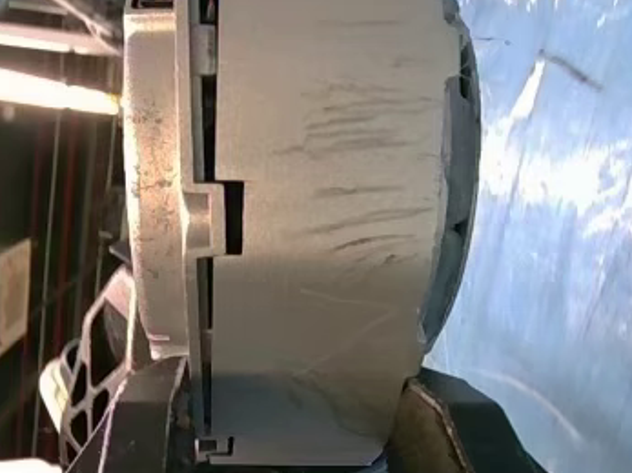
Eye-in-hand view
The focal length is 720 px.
Query: Out of pixel (591, 290) and pixel (372, 39), which one is the farther away?
Result: Pixel (591, 290) is the farther one.
Query: From where this photo was taken, how far away is pixel (299, 66)?
Result: That's 3.3 inches.
Query: Which is closer: pixel (152, 99), pixel (561, 113)?
Result: Pixel (152, 99) is closest.
Query: What's the distance from my viewpoint to pixel (150, 151)?
Result: It's 3.3 inches away.
Query: From where this photo was taken, how far away is pixel (496, 459)?
Result: That's 2.8 inches.
